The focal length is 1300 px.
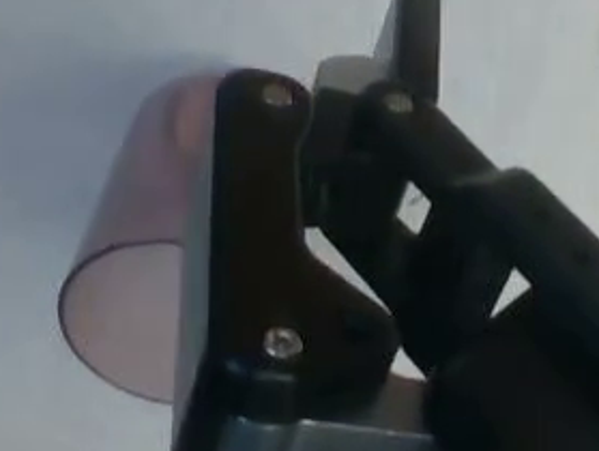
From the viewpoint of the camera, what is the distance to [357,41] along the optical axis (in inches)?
17.12

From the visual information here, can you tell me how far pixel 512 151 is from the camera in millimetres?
456

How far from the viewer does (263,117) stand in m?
0.178

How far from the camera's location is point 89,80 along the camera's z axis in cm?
45.8

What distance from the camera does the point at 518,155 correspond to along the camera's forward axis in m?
0.457

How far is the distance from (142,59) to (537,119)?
13.5 cm

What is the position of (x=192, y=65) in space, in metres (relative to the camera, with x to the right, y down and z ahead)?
(-0.036, -0.054, 0.449)

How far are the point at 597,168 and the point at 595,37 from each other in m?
0.053

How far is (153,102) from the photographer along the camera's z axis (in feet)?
1.445

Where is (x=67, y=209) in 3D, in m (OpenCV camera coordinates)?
(-0.084, -0.006, 0.496)

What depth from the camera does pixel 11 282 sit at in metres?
0.523

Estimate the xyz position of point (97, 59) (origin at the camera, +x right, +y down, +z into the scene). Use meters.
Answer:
(-0.067, -0.056, 0.453)

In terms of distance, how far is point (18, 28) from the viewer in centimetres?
44.9

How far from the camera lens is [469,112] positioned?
447mm
